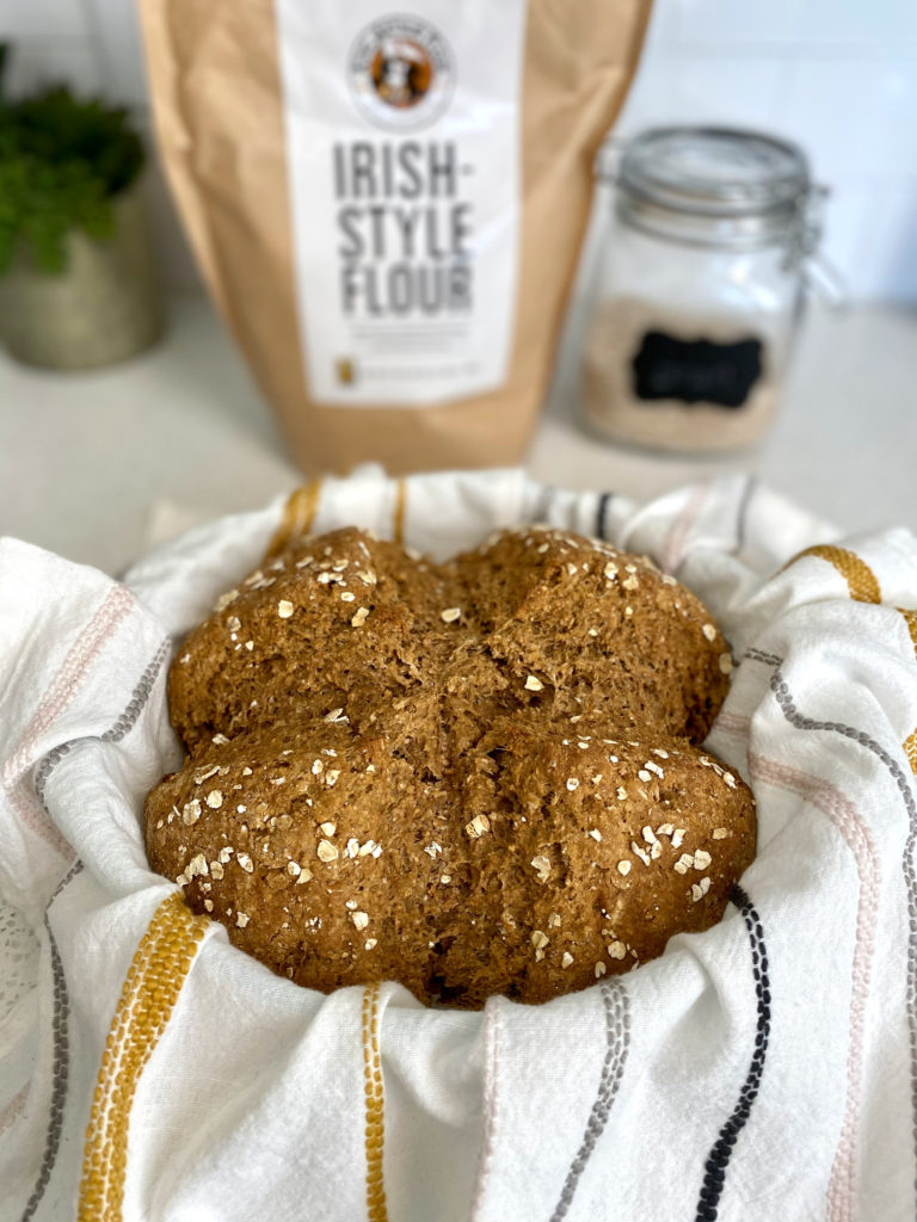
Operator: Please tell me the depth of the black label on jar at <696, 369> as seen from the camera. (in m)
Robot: Approx. 0.839 metres
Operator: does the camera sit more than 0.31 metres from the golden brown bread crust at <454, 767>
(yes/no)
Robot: Yes
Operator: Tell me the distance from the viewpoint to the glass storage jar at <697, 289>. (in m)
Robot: Approx. 0.859 metres
